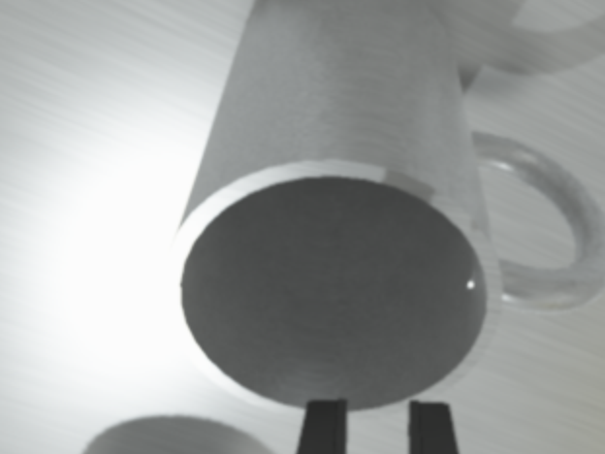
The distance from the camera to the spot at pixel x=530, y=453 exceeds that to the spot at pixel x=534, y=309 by 0.159 metres.
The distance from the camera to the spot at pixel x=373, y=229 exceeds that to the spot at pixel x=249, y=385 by 0.056 metres.
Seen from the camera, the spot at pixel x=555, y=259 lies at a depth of 0.266 metres.
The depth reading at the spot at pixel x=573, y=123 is 0.237 metres.
